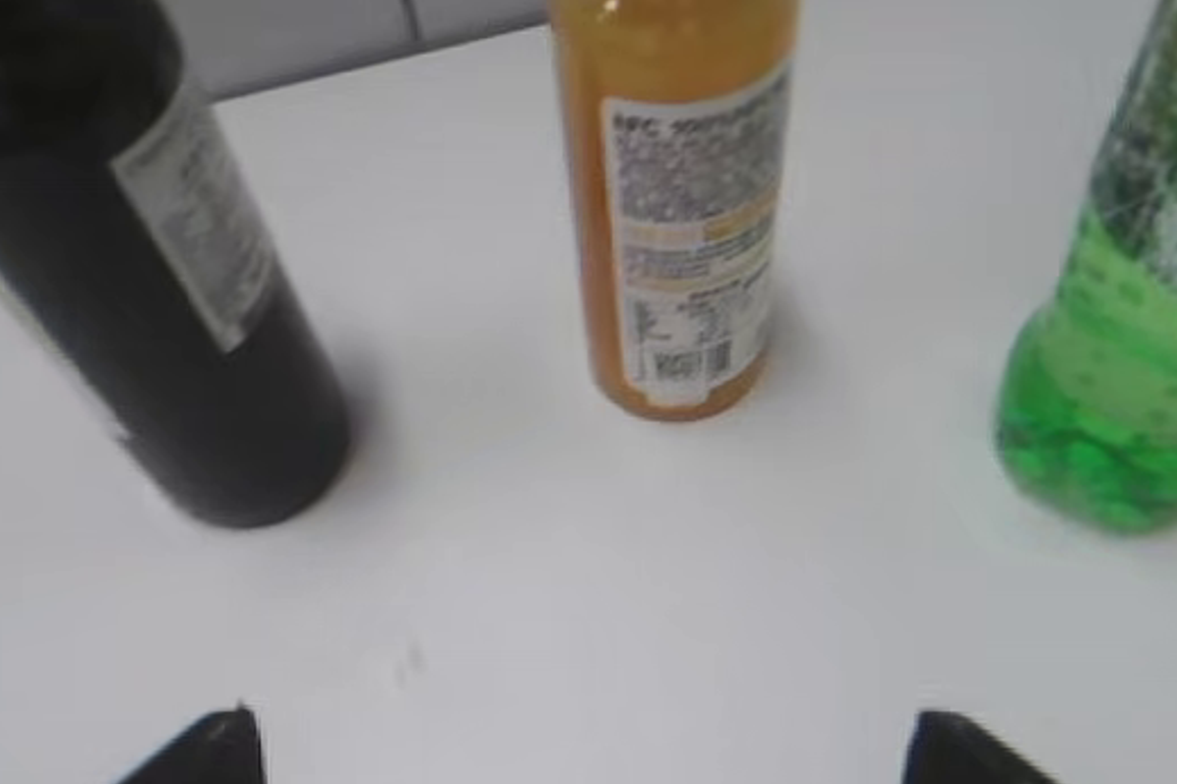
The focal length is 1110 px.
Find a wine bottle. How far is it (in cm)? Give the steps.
Position in the image: (100, 259)
Opposite edges: (9, 301), (219, 125)
Apparent size = √((219 - 9)² + (301 - 125)²) = 274 px
Actual size ≈ 5.1 cm
Distance = focal length · actual size / apparent size = 1110 · 5.1 / 274 = 20.7 cm
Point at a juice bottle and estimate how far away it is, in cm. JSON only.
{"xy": [686, 191], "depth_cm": 22.8}
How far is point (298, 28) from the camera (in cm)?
38.9
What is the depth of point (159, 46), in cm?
18.8
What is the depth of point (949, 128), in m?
0.359
